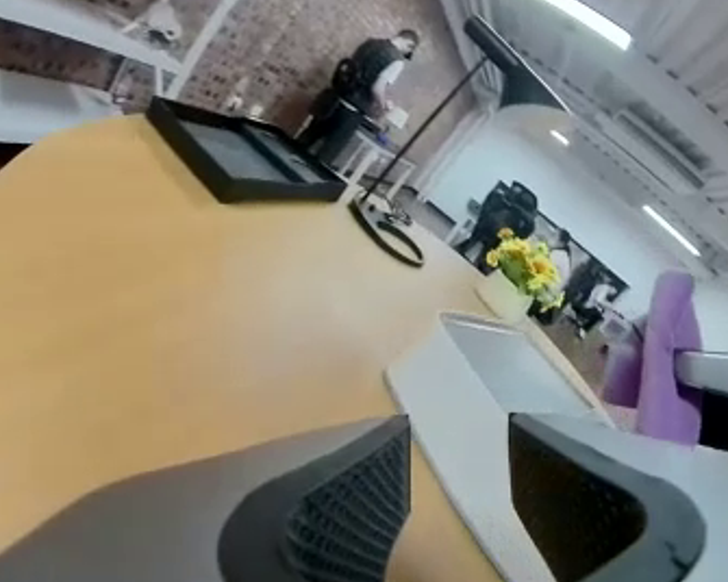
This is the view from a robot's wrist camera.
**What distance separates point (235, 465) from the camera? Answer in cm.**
8.4 centimeters

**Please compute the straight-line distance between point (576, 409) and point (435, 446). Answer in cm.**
19.8 centimeters

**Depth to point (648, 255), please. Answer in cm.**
369.8 centimeters

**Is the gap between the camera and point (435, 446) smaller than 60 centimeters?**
Yep

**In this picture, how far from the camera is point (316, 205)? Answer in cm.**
58.9 centimeters

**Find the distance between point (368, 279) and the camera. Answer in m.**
0.481 meters

